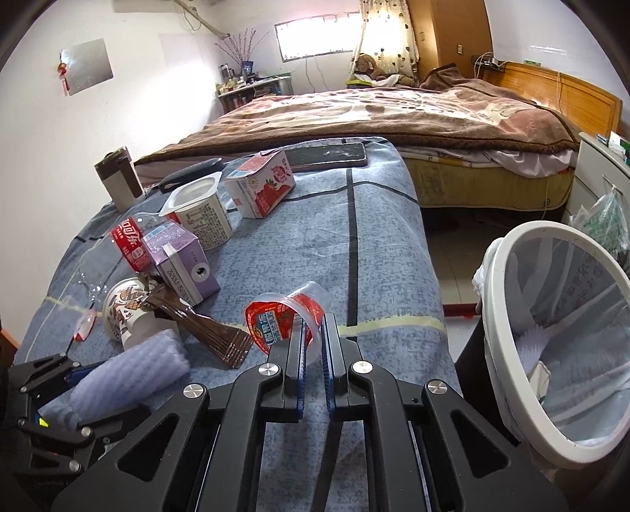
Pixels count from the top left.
- I want to know how far the spot at <409, 257> is from the camera. Reply in plain English.
- The spot at <409, 257> lies at roughly 0.170 m from the camera.
- Point to a blue cloth, then give the depth in meters.
- <374, 244>, 0.186 m
